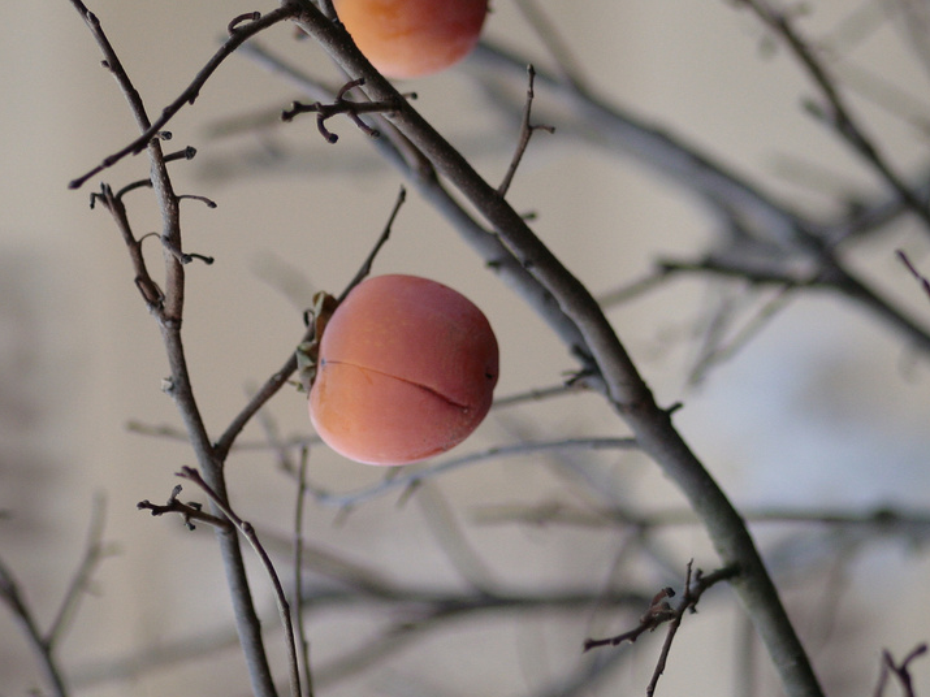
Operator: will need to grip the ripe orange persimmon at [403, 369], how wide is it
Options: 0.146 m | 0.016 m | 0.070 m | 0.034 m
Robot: 0.070 m
